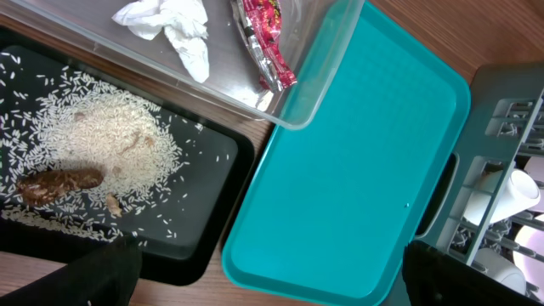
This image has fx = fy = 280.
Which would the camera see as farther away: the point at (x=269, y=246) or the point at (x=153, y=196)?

The point at (x=269, y=246)

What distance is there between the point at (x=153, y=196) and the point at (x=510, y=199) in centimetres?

47.8 cm

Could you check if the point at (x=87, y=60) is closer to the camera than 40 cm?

Yep

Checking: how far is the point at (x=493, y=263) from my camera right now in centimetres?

43.9 cm

